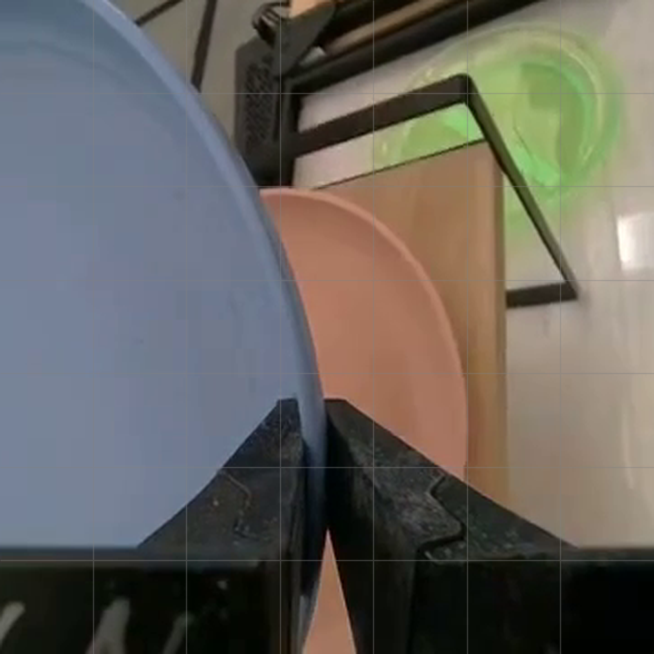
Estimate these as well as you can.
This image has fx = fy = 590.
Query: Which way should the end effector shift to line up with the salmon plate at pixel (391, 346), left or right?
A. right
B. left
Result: A. right
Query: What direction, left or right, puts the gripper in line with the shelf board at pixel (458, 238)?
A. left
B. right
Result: B. right
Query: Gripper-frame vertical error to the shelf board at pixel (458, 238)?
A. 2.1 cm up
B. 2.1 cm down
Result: A. 2.1 cm up
